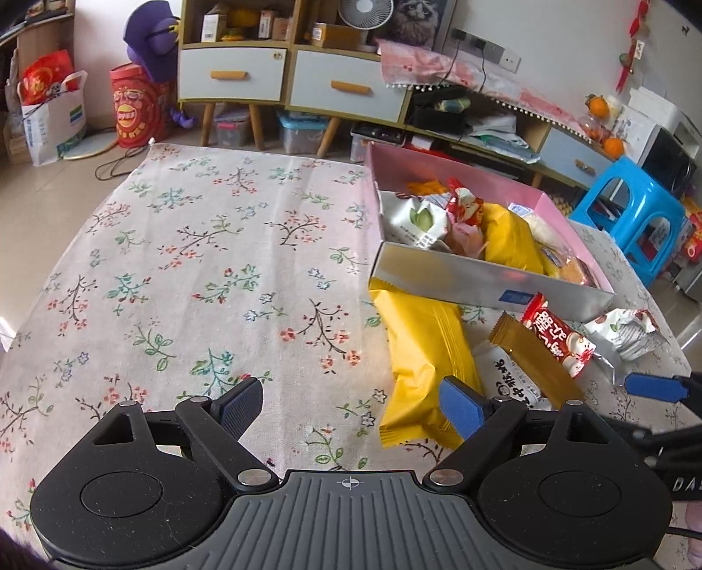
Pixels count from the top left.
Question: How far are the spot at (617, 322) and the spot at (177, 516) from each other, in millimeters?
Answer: ~352 millimeters

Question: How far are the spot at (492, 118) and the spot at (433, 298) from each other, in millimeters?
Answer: ~1095 millimeters

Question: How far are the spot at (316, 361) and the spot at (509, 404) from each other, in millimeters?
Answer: ~135 millimeters

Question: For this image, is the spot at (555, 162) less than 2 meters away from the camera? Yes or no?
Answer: Yes

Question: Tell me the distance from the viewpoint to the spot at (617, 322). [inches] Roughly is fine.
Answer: ~10 inches

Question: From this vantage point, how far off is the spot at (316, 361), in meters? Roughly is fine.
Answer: ~0.21 meters

